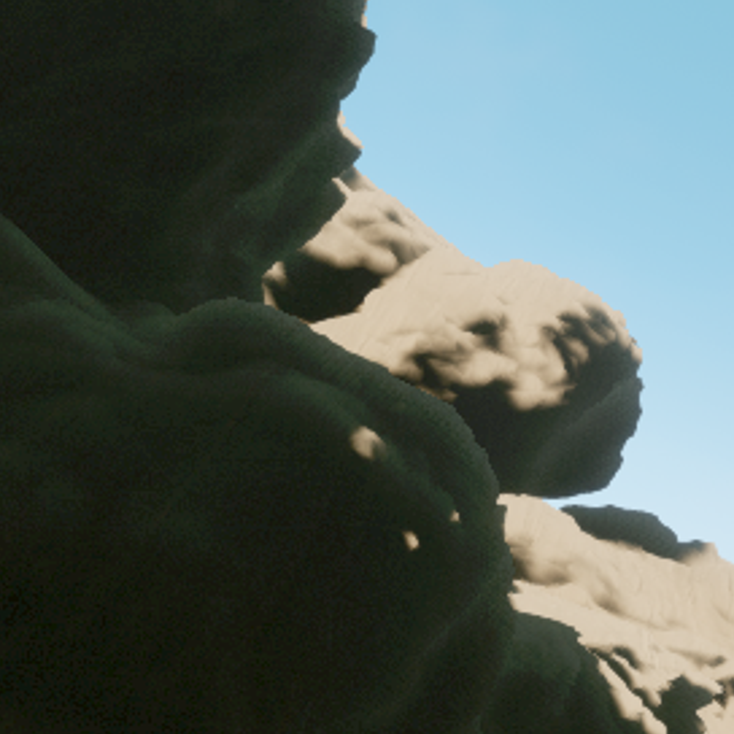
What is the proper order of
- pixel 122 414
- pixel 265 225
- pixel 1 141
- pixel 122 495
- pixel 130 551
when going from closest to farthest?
pixel 130 551 → pixel 122 495 → pixel 122 414 → pixel 1 141 → pixel 265 225

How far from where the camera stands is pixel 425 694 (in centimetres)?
2106

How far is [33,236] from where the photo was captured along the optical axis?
88.6 feet

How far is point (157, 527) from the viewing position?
14.5 meters

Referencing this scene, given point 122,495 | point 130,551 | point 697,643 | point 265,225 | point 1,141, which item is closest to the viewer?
point 130,551

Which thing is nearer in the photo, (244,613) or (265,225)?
(244,613)

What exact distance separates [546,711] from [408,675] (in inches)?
589

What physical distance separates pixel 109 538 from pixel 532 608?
2831 cm

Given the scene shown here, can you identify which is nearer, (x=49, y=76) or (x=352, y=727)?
(x=352, y=727)

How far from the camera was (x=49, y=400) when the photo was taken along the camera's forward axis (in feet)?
55.7

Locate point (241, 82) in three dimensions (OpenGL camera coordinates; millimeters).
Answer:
(-4530, 9906, -30917)

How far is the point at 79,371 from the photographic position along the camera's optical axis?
18.2 meters

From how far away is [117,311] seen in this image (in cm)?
2589

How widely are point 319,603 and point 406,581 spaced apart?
2051 mm

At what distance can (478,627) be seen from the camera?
22035 mm

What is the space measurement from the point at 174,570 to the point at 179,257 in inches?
773

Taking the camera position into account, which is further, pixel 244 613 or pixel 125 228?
pixel 125 228

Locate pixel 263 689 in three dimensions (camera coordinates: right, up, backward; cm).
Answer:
(-176, -539, -1393)

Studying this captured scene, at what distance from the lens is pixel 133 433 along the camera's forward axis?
17009 mm

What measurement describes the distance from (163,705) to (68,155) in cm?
2051

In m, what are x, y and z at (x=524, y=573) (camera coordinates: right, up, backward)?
(12.99, -17.50, -72.37)

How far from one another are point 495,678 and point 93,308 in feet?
47.5

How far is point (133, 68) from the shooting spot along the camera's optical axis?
2861 centimetres
